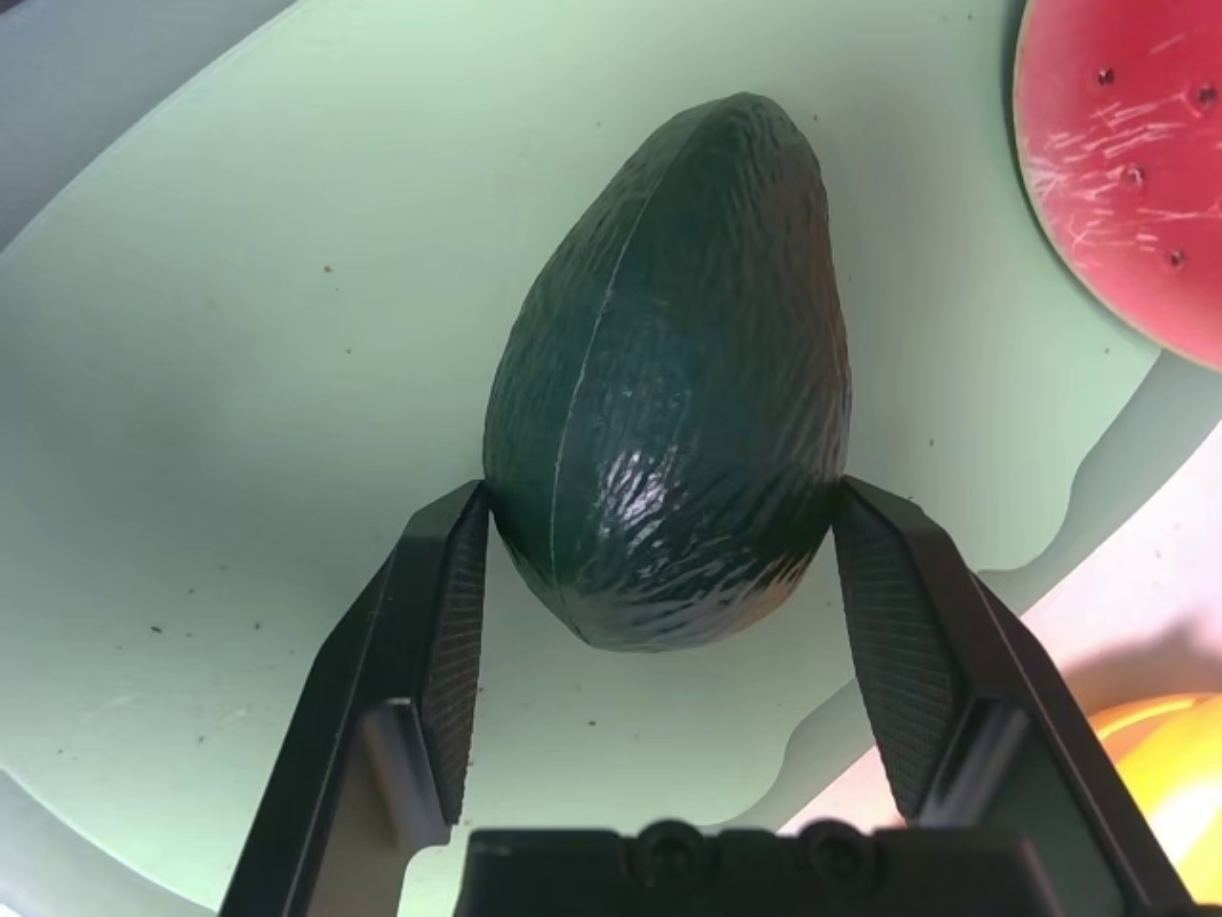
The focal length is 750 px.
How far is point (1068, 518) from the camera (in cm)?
17.6
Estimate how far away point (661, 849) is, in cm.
6.1
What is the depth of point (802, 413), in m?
0.104
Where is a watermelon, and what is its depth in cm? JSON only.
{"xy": [669, 425], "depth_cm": 9.9}
